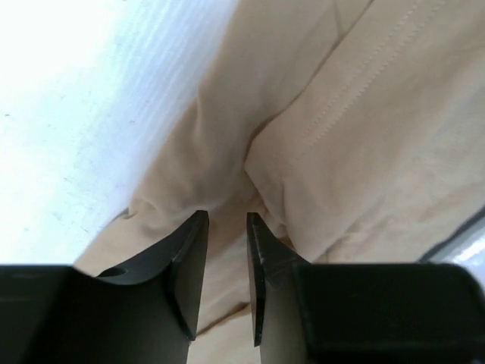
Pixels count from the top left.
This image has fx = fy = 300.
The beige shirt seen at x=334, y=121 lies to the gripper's right.
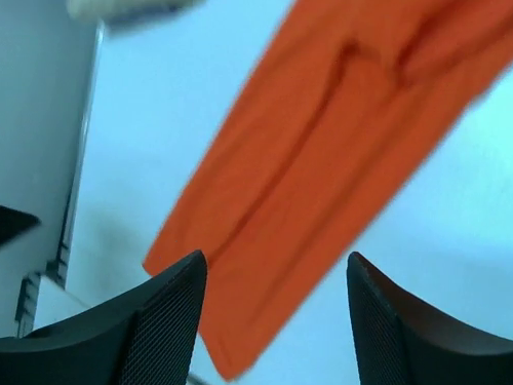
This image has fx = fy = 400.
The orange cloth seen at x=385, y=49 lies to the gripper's right.
